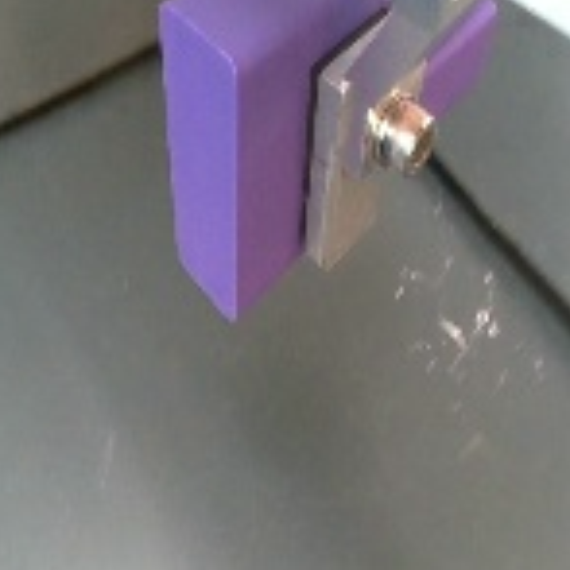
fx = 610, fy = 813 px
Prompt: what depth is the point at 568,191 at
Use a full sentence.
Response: In camera coordinates, the point at 568,191 has a depth of 25.3 centimeters.

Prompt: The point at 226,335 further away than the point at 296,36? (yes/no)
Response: yes

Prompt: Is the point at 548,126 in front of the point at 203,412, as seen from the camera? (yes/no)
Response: no

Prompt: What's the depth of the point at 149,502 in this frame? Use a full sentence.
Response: The camera is separated from the point at 149,502 by 20.6 centimeters.

